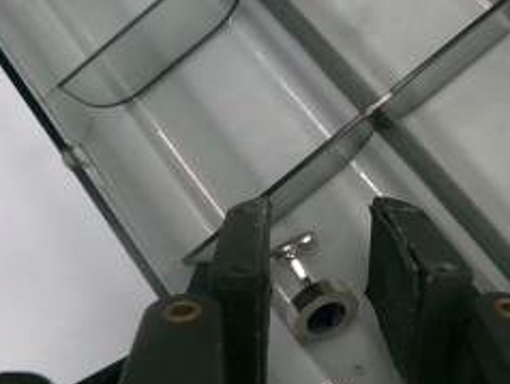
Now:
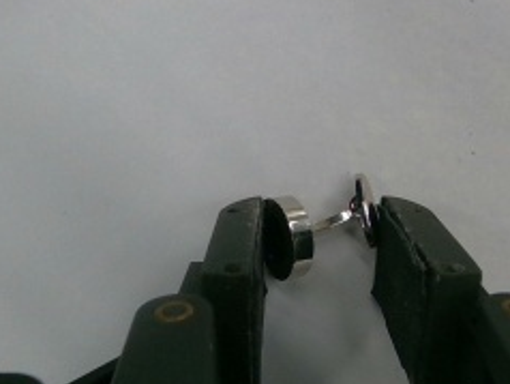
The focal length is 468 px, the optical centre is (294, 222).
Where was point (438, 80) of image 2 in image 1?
out of view
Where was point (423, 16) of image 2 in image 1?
out of view
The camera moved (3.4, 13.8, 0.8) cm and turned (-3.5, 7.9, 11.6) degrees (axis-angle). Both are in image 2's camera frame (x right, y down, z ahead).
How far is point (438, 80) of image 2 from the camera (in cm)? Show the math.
Same point in image 1: out of view, so can't triangulate
Estimated depth ≈ 11.2 cm
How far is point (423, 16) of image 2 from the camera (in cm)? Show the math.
Same point in image 1: out of view, so can't triangulate
Estimated depth ≈ 11.3 cm
